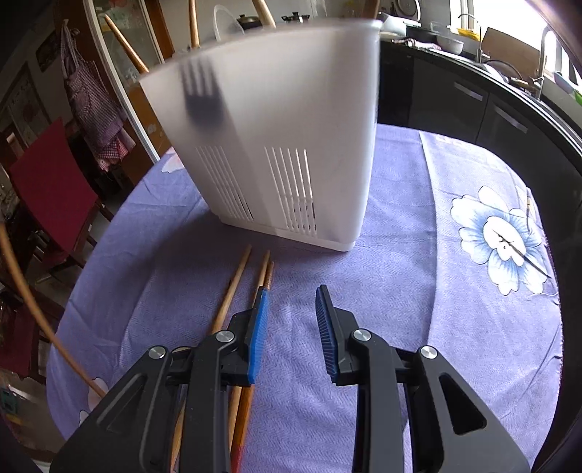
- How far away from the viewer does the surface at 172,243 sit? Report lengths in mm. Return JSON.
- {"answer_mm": 219}
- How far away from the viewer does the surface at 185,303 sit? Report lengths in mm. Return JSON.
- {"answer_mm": 176}
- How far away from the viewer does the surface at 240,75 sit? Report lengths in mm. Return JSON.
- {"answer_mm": 79}
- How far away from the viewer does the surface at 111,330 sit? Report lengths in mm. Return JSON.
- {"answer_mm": 167}
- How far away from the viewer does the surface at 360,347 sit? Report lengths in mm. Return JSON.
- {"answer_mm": 72}
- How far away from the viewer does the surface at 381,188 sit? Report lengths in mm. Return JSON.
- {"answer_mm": 217}
